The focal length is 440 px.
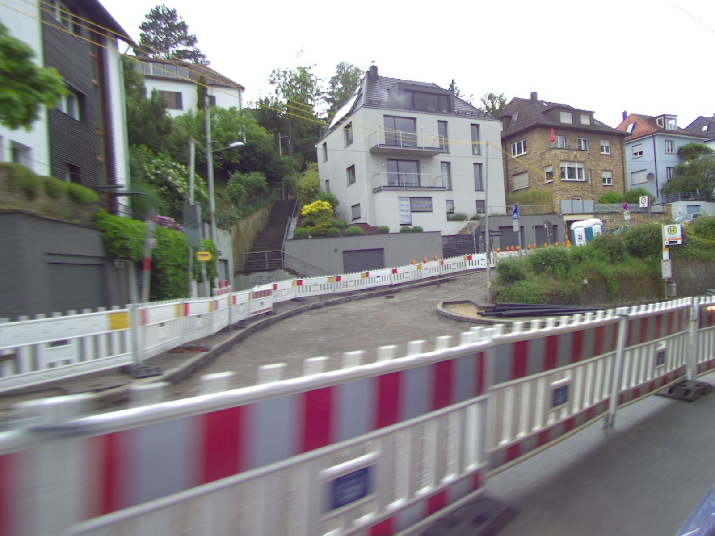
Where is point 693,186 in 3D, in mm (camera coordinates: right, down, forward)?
(33480, -7878, 42898)

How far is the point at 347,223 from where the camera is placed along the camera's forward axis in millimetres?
31473

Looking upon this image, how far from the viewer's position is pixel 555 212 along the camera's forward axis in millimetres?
33943

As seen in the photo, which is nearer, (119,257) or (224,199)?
(119,257)

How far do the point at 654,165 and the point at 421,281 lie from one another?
37069 mm

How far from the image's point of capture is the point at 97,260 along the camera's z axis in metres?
10.2

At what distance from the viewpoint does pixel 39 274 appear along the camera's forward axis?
775 cm

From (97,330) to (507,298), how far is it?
1368 cm

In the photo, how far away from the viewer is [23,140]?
12.3m

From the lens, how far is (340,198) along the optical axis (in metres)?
36.4

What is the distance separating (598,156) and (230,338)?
139 ft

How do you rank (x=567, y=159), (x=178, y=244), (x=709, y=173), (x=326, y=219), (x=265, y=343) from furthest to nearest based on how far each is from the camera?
(x=709, y=173) → (x=567, y=159) → (x=326, y=219) → (x=178, y=244) → (x=265, y=343)

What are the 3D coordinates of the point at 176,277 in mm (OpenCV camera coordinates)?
(-5595, 271, 13984)

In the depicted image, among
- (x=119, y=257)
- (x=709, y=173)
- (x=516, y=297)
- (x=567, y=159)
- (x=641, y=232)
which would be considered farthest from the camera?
(x=709, y=173)

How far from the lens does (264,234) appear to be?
1258 inches

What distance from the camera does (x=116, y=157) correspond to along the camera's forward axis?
17.6 meters

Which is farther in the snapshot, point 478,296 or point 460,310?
point 478,296

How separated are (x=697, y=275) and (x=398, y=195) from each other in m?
18.0

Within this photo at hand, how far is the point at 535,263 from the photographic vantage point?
1818cm

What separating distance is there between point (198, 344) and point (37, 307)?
3141 millimetres

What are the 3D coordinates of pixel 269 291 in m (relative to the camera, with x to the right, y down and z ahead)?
(-3.51, 0.88, 17.86)

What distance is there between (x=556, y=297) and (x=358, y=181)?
1922 cm

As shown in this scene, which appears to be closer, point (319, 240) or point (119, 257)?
point (119, 257)
